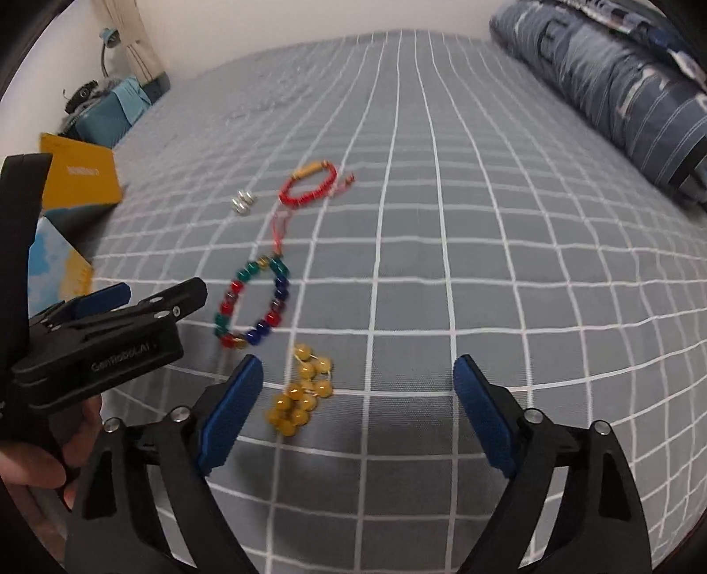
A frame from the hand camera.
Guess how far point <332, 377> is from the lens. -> About 15.2 centimeters.
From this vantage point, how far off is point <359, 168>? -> About 26.2 centimeters.
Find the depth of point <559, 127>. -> About 32.8 centimeters.
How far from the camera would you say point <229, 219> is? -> About 24.1 centimeters.
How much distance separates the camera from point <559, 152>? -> About 26.9 centimeters.
